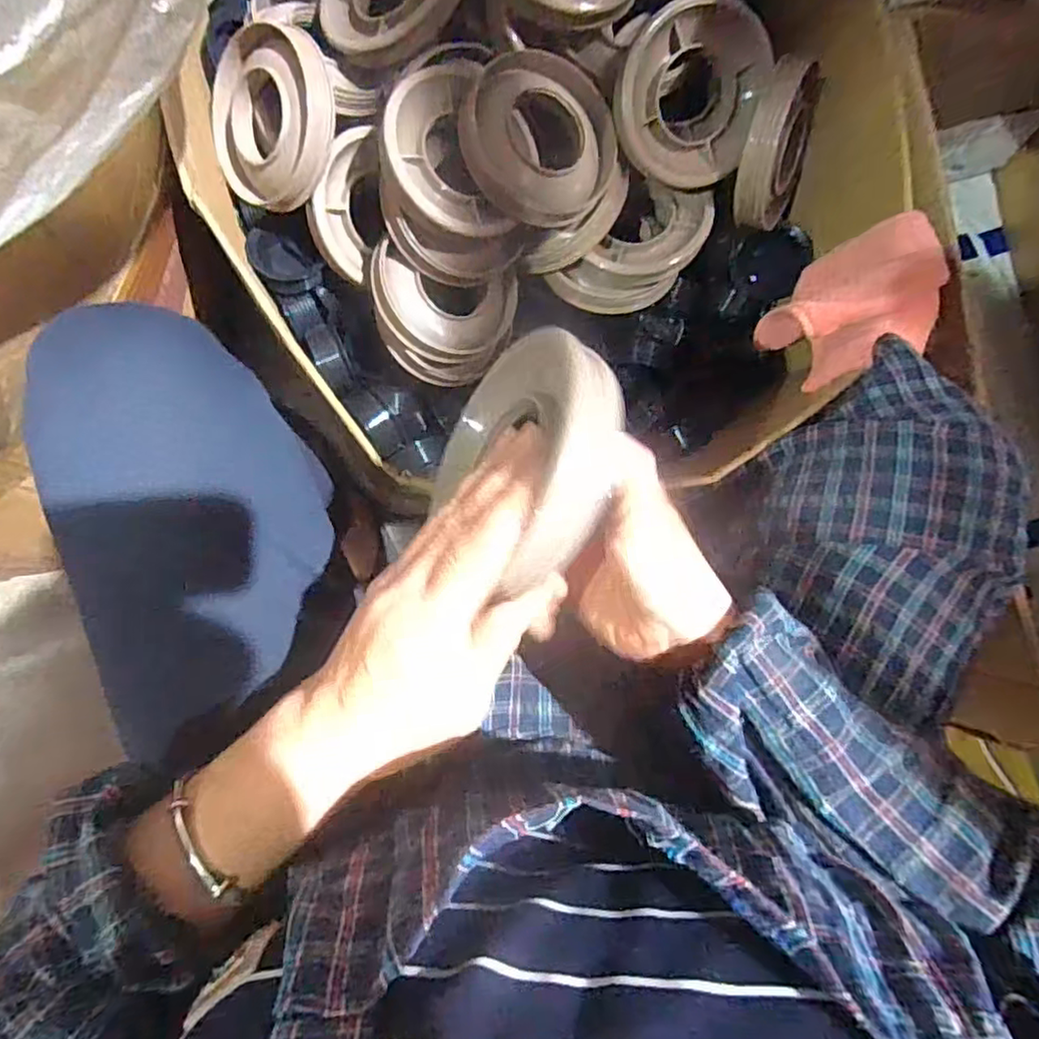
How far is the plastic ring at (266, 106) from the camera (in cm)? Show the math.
Edges: (270, 21), (270, 212)
Actual size ≈ 14.8 cm
Apparent size = 212 − 21 = 191 px
Focal length ≈ 640 px
Distance from the camera = focal length × actual size / apparent size = 640 × 14.8 / 191 = 49.6 cm
